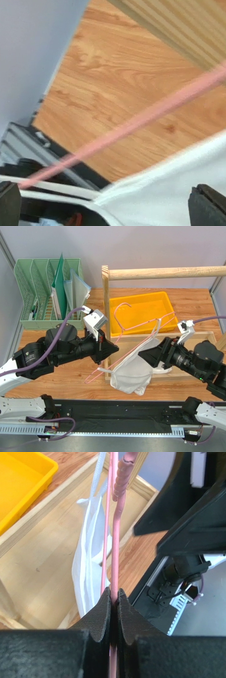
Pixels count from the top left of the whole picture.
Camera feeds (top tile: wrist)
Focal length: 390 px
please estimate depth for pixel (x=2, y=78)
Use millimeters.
833 mm
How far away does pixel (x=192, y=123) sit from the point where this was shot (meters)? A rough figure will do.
0.54 m
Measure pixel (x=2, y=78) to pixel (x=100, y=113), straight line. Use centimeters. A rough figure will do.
27 cm
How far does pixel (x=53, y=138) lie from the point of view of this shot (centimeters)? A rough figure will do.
76 cm
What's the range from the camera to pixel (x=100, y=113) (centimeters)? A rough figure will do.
68 cm
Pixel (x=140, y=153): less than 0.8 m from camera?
yes
